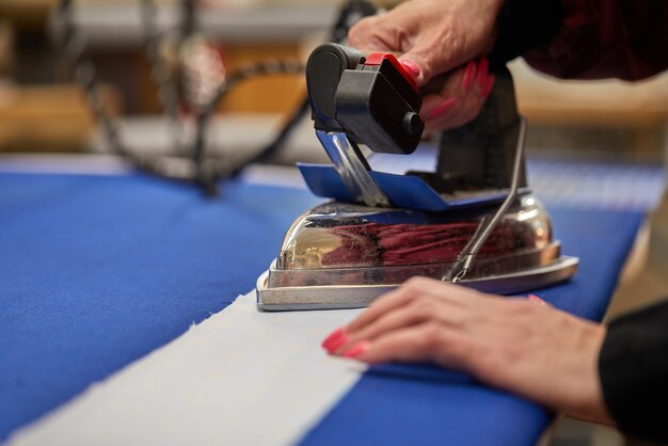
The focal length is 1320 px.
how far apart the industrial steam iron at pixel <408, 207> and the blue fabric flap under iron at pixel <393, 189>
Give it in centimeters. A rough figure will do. 2
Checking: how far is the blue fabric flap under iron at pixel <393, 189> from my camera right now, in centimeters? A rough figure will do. 84
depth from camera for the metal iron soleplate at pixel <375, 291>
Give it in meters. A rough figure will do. 0.81
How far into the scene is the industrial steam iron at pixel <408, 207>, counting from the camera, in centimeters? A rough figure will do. 86
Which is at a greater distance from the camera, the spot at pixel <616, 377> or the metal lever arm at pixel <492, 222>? metal lever arm at pixel <492, 222>
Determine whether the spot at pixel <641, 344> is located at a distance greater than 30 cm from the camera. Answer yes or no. yes
